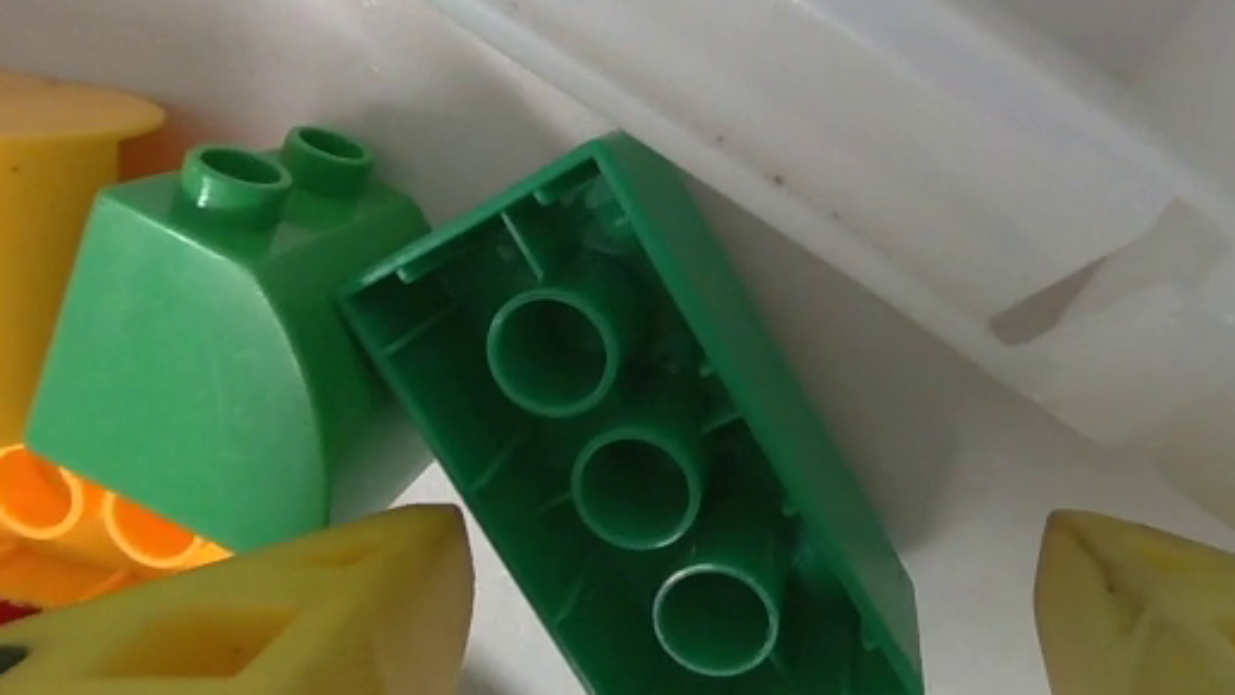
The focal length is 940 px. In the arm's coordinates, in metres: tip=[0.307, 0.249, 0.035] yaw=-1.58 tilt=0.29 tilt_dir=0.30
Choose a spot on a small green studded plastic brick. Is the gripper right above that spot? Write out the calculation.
Small green studded plastic brick: at (584, 361)
Spot straight below the gripper: (760, 546)
Offset right in the image ≈ -0.019 m
Offset up in the image ≈ 0.017 m
Image right, in the arm's axes = (cos(yaw), sin(yaw)) = (cos(-1.58), sin(-1.58)) = (-0.009, -1.000)
Image up, in the arm's axes = (-sin(yaw), cos(yaw)) = (1.000, -0.009)
Move = offset right × image right + offset up × image up = -0.019 × (-0.009, -1.000) + 0.017 × (1.000, -0.009) = (0.017, 0.019) m
Goal = tip + move = (0.307, 0.249) + (0.017, 0.019) = (0.324, 0.268) m
Length of the move = √(0.017² + 0.019²) = 0.025 m
Lined up (within 0.02 m)? 0.025 ≥ 0.02, so no
